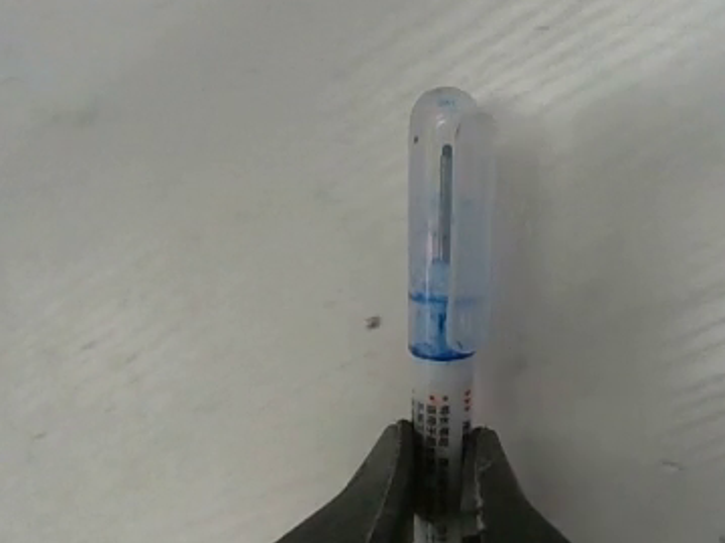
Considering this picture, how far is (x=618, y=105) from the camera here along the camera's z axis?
14.4 cm

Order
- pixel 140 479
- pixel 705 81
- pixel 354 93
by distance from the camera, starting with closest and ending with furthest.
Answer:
pixel 705 81 < pixel 354 93 < pixel 140 479

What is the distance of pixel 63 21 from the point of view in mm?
176

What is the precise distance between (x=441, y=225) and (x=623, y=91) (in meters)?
0.044

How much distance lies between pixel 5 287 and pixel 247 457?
2.66 inches

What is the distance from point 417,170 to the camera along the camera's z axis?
139 millimetres

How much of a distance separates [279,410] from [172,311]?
32 mm

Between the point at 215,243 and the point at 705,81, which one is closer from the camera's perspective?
the point at 705,81

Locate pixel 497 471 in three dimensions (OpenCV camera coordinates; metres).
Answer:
(0.020, 0.030, 0.116)

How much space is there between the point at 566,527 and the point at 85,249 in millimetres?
121

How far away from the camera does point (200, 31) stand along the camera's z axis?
16.7 centimetres

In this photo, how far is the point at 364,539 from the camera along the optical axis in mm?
91

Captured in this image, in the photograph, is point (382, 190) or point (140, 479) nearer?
point (382, 190)

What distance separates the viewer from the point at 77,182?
0.182m

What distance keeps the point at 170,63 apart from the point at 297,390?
7.1cm

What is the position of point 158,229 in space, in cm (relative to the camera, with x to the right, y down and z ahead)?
(-4.3, -0.8, 17.8)

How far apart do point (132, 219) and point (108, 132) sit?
1.8cm

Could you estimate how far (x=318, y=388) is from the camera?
0.173 m

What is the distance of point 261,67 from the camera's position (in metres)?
0.164

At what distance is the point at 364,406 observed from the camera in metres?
0.170

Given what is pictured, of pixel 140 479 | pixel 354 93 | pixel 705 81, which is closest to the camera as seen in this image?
pixel 705 81

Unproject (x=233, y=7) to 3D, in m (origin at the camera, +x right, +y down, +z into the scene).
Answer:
(-0.024, -0.051, 0.164)

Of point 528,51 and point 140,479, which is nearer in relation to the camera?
point 528,51
